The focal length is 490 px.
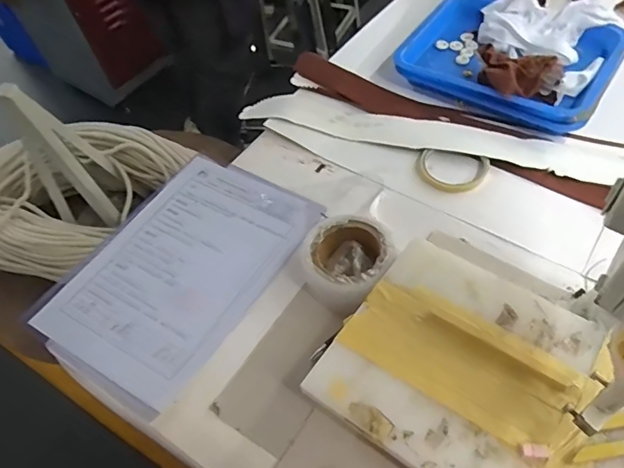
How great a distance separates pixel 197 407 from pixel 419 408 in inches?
8.70

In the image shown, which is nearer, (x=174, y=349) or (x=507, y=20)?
(x=174, y=349)

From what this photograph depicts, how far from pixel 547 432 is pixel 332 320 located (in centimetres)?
22.8

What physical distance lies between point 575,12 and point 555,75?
14.7cm

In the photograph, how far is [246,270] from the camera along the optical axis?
580 millimetres

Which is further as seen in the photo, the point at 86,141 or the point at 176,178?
the point at 86,141

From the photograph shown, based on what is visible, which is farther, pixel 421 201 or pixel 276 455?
pixel 421 201

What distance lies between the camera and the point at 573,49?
0.691 meters

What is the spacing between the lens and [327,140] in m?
0.690

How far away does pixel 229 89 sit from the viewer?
4.541 ft

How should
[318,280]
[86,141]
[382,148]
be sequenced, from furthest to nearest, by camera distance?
1. [86,141]
2. [382,148]
3. [318,280]

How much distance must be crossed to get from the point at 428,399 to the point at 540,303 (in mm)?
145

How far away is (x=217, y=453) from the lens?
0.461 meters

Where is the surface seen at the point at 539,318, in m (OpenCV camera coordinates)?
(0.211, 0.078, 0.441)

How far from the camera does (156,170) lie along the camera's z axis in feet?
3.162

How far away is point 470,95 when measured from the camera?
66.8cm

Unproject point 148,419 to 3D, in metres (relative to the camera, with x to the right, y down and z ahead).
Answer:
(-0.160, 0.182, 0.487)

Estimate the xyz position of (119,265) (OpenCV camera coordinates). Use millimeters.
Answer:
(-224, 38, 594)

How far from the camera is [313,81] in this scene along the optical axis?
731 mm

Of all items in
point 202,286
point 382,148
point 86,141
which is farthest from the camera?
point 86,141

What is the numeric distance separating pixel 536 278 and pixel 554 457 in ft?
0.663

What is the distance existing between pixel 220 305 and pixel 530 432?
34.0 centimetres

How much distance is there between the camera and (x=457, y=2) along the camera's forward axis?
782mm
